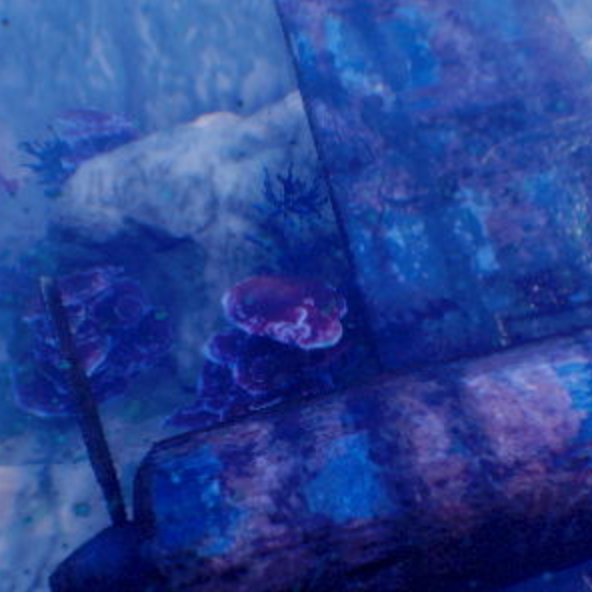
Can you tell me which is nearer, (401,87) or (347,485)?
(347,485)

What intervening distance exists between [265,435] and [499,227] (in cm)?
270

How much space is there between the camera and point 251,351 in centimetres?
479

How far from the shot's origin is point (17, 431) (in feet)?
18.7

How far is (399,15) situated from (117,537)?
15.0ft

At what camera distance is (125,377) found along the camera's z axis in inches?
234

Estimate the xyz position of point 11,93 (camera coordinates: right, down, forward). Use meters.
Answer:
(-3.47, -2.35, 8.80)

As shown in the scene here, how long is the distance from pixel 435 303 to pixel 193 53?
5132 millimetres

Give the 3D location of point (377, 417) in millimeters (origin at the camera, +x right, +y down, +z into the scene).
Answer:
(443, 667, 3393)

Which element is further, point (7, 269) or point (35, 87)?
point (35, 87)

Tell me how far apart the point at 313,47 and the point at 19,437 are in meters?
4.06

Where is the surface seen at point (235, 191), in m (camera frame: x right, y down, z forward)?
(-0.53, -0.88, 6.18)

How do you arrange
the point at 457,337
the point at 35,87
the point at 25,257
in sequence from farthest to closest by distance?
the point at 35,87 → the point at 25,257 → the point at 457,337

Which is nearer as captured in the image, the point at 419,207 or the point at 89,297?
the point at 419,207

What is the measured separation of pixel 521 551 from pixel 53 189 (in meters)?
7.01

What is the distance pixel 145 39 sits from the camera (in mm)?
8520

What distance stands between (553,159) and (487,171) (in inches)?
22.5

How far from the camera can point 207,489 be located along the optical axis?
3233 millimetres

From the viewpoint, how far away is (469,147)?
209 inches

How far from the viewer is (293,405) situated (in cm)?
374

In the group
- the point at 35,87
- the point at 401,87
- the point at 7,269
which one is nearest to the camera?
the point at 401,87

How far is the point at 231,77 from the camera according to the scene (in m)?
8.34

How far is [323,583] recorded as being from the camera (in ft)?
10.1
